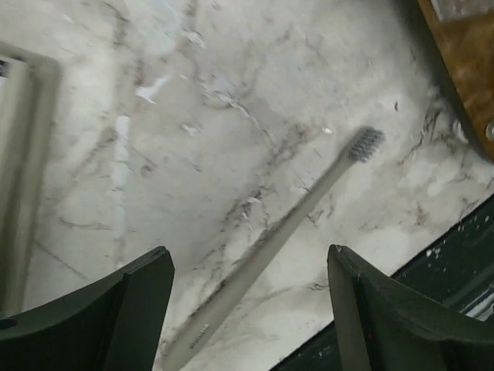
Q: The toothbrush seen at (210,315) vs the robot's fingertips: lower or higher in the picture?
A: Lower.
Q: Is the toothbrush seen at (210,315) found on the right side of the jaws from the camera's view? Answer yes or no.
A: No.
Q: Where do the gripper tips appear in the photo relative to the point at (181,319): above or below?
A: Above.
